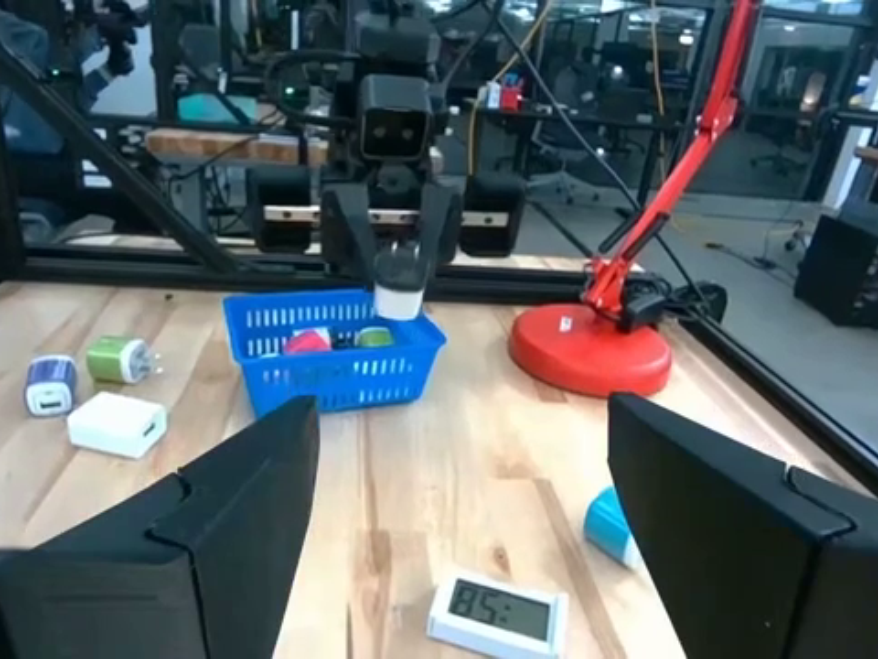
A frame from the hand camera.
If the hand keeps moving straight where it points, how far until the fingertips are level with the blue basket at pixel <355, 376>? 29.5 centimeters
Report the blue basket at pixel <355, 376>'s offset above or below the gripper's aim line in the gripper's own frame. down: 13.1 centimeters
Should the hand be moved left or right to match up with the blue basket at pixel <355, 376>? left
